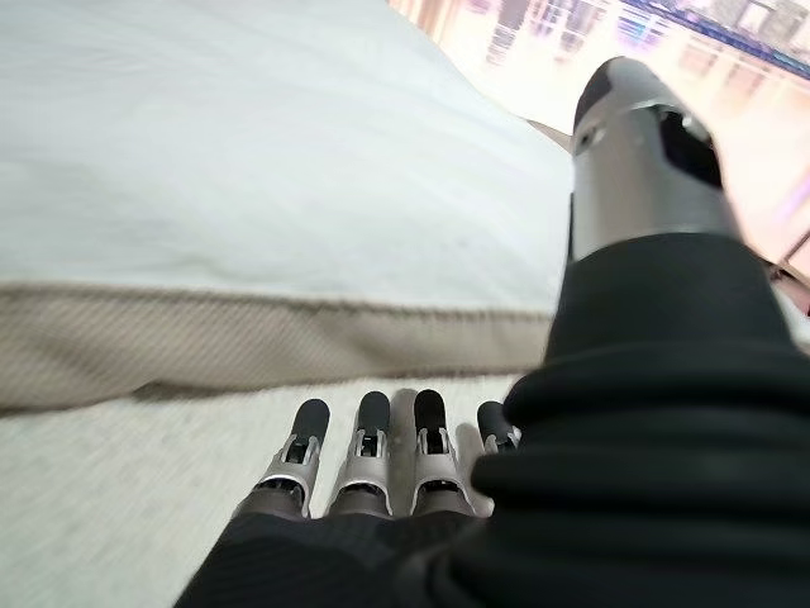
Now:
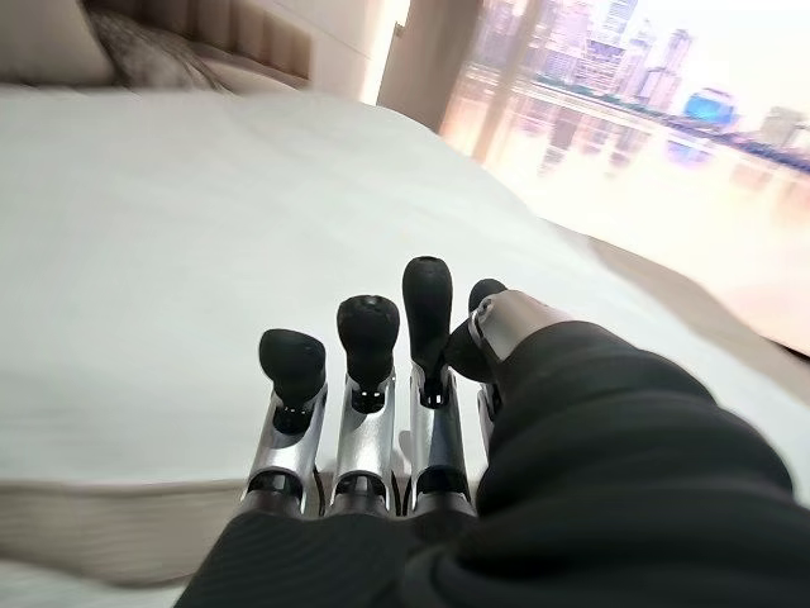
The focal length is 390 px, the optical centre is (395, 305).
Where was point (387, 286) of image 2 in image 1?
[232, 109]
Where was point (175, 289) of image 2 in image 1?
out of view
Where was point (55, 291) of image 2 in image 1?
out of view
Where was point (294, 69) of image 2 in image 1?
out of view
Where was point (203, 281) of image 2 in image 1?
out of view
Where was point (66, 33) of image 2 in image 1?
out of view
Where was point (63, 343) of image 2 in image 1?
out of view
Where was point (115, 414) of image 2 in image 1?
out of view
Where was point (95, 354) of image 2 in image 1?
out of view
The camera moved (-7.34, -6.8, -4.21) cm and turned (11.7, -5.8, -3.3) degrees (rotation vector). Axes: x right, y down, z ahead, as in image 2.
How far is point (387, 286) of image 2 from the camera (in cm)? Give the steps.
Match in image 1: (232, 109)
Lens distortion: small
Corrected for the turn = (232, 109) rotated by (-11.7, 5.8, 3.3) degrees = (295, 198)
Disparity in x = 295 - 387 = -92 px
Pixels from centre = 295 - 395 = -100 px
Depth = (focal length · move right - pixels from centre · move ahead) / disparity = (390 · (-7.34) - (-100) · (-4.21)) / (-92) = (-2862.6 - 421) / (-92) = -3283.6 / (-92) = 35.7 cm
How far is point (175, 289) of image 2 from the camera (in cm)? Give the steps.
Match in image 1: out of view, so can't triangulate
Estimated depth ≈ 28.0 cm
